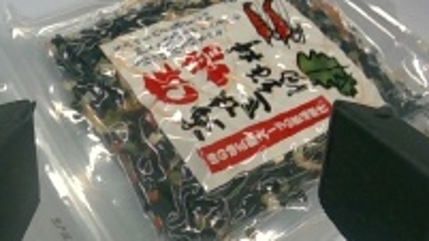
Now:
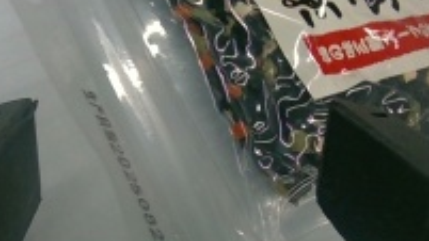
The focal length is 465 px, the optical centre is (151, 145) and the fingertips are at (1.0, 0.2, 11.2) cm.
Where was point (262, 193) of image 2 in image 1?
out of view
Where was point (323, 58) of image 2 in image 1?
[212, 162]
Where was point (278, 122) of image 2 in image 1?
[185, 211]
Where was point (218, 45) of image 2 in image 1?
[140, 167]
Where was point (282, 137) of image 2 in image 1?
[188, 221]
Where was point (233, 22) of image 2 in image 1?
[148, 149]
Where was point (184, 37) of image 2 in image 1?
[117, 165]
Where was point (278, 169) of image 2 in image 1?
out of view
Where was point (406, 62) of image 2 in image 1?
[275, 150]
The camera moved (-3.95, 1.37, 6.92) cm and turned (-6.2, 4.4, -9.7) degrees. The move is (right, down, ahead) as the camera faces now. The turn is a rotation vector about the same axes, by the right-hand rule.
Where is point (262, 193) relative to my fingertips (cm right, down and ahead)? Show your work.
In image 1: out of view, so can't triangulate
Depth by eye ~ 12.8 cm
Right of the camera = (x - centre x) * depth / focal length = (262 - 151) * 12.8 / 465 = 3.1 cm
Down from the camera = (y - centre y) * depth / focal length = (193 - 145) * 12.8 / 465 = 1.3 cm
Offset = (right, down, depth) - fingertips = (3.1, 1.3, 12.8) - (1.0, 0.2, 11.2) = (2.1, 1.1, 1.6) cm
Would closing now pinch that exact spot? maybe
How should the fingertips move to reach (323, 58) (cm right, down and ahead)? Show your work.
In image 1: (212, 162)
Lens distortion: small
Corrected for the turn = (212, 162) rotated by (6.2, -4.4, 9.7) degrees = (177, 119)
Disparity in x = 177 - 323 = -146 px
Pixels from centre = 177 - 151 = 26 px
Depth = (focal length * move right - pixels from centre * move ahead) / disparity = (465 * (-3.95) - 26 * 6.92) / (-146) = (-1836.75 - 179.92) / (-146) = -2016.67 / (-146) = 13.8 cm
Right of the camera = (x - centre x) * depth / focal length = (323 - 151) * 13.8 / 465 = 5.1 cm
Down from the camera = (y - centre y) * depth / focal length = (58 - 145) * 13.8 / 465 = -2.6 cm
Offset = (right, down, depth) - fingertips = (5.1, -2.6, 13.8) - (1.0, 0.2, 11.2) = (4.1, -2.8, 2.6) cm
Would closing now pinch that exact spot? no
